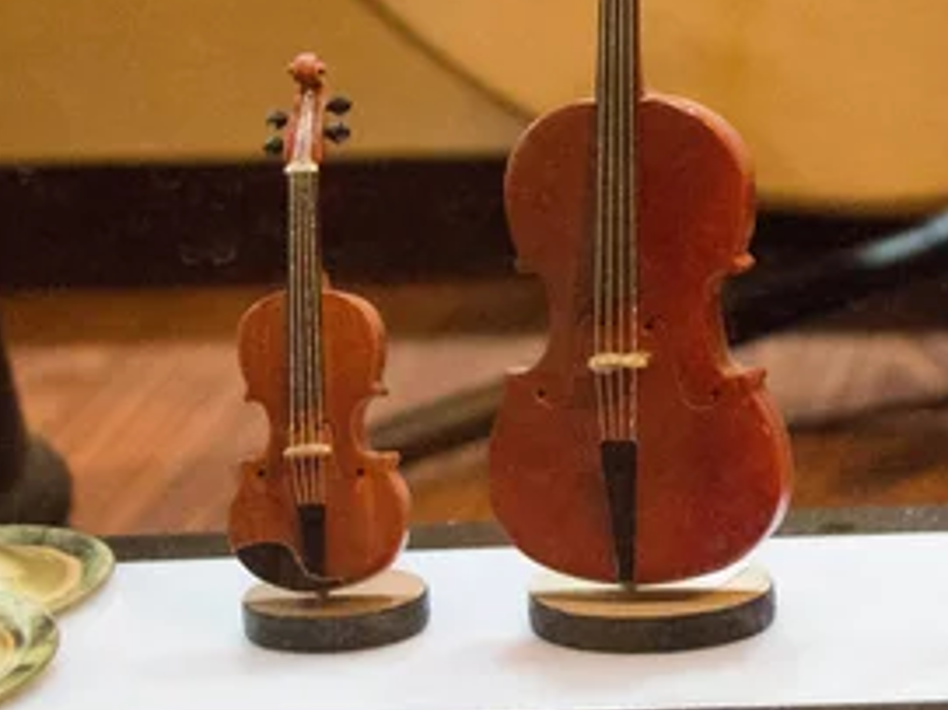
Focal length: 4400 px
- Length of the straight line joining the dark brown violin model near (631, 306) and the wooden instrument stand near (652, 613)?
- Approx. 7.5cm.
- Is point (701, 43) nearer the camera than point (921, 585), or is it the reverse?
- Point (921, 585).
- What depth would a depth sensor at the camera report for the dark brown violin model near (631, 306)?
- Approx. 105.6cm.
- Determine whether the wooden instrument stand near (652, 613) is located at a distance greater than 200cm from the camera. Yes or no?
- No.
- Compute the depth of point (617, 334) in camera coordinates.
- Approx. 105.9cm.
